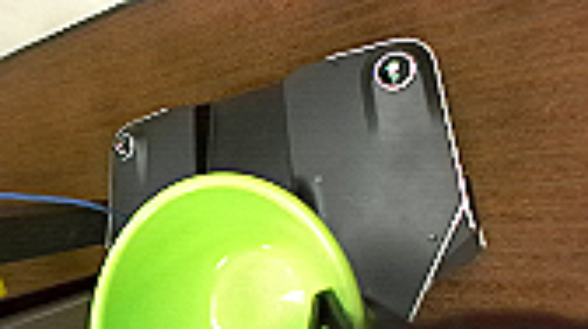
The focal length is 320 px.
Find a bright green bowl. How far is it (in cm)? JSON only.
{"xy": [225, 257], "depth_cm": 17.7}
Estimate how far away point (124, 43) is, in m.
1.015
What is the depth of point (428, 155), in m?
0.413
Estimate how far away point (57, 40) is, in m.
1.171
